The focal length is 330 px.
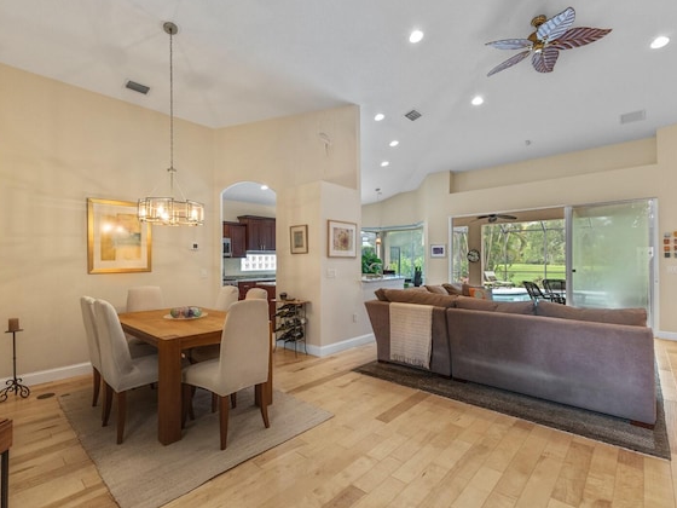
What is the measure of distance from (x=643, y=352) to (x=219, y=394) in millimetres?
3104

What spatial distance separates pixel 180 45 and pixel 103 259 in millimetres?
2605

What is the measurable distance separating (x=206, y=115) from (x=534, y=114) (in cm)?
491

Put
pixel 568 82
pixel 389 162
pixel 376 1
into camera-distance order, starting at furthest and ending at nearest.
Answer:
pixel 389 162 > pixel 568 82 > pixel 376 1

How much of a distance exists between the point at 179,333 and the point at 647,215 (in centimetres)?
691

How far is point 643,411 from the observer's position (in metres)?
2.55

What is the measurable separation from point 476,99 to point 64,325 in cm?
597

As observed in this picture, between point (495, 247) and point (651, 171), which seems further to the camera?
point (495, 247)

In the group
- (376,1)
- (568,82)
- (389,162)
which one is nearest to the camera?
(376,1)

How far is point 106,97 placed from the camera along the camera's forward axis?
4.09 m

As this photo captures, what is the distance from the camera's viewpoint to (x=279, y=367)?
4039 millimetres

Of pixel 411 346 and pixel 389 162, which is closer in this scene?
pixel 411 346

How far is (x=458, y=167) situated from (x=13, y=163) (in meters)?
7.35

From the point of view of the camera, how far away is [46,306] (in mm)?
3612

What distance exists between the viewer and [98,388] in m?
3.01

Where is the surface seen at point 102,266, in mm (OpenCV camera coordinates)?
(-2865, 153, 4005)

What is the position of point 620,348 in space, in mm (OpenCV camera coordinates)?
(2147, 722, 2577)

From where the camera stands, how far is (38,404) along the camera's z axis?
9.91 ft

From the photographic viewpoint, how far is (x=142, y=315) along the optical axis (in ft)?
11.1

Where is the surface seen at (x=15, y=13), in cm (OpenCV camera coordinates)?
(-277, -206, 282)

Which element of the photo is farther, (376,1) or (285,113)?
(285,113)

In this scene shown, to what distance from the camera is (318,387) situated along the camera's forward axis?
3.41 meters

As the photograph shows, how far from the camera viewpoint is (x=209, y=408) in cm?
298
